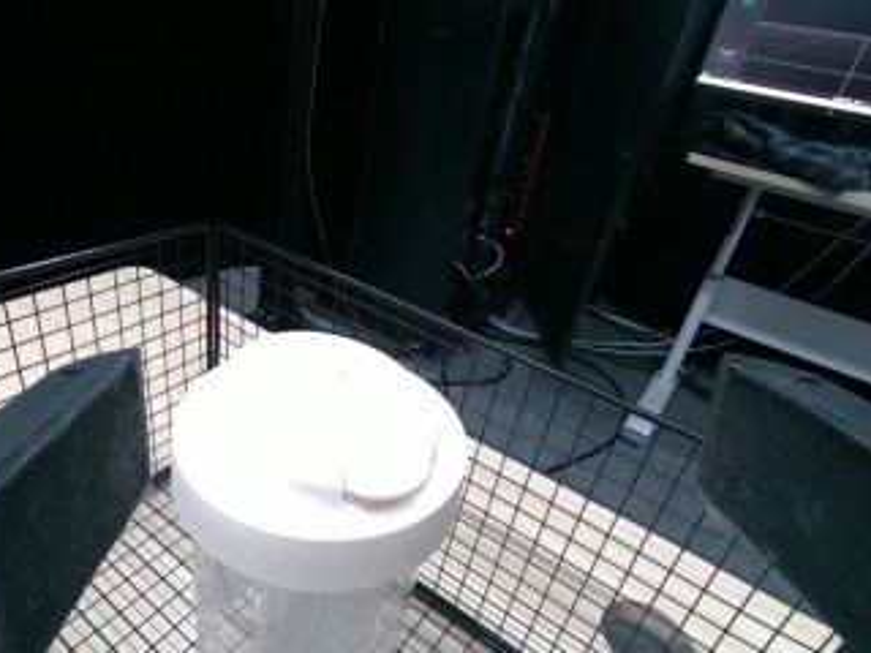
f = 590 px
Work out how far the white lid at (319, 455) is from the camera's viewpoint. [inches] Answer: 6 inches
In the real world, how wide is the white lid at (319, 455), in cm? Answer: 8 centimetres
